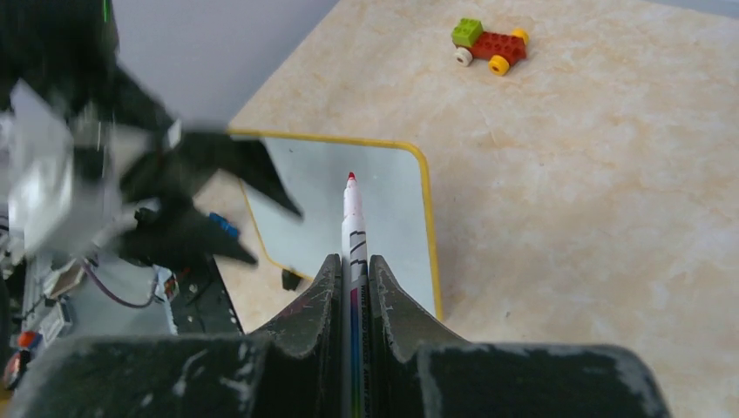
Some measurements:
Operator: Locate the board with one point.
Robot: (392, 200)
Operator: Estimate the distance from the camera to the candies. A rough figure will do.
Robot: I can't see the candies here.
